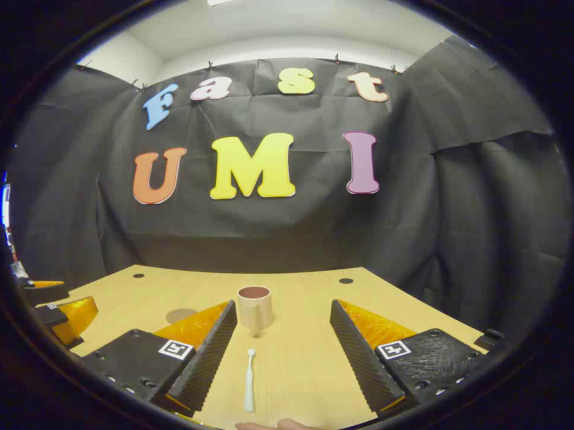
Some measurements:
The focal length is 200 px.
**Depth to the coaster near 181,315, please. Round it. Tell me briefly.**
The depth is 38 centimeters.

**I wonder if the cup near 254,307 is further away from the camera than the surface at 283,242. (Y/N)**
N

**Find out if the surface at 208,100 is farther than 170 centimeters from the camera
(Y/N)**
N

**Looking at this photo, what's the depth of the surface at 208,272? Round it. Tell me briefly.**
Roughly 75 centimeters.

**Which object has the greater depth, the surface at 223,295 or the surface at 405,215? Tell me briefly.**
That would be the surface at 405,215.

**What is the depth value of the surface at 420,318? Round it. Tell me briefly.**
The camera is 33 centimeters from the surface at 420,318.

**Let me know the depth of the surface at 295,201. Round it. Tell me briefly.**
75 centimeters.

